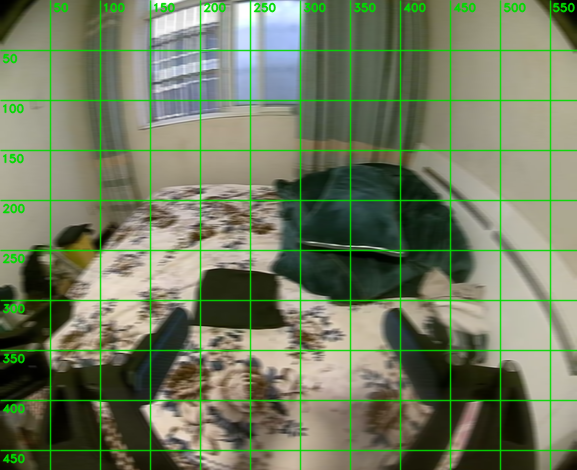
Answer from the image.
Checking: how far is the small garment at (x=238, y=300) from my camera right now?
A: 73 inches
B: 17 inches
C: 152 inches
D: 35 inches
D
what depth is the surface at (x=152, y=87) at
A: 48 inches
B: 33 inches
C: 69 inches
C
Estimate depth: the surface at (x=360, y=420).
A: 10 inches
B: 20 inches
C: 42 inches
B
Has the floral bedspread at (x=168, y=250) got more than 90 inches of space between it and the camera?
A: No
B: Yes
A
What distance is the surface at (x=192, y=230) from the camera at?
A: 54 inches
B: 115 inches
A
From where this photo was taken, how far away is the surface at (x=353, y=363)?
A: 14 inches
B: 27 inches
B
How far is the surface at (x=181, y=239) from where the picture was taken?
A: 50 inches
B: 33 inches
A
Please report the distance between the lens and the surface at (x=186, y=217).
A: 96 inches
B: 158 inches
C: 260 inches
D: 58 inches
D
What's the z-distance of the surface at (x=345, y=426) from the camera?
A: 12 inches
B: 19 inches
B
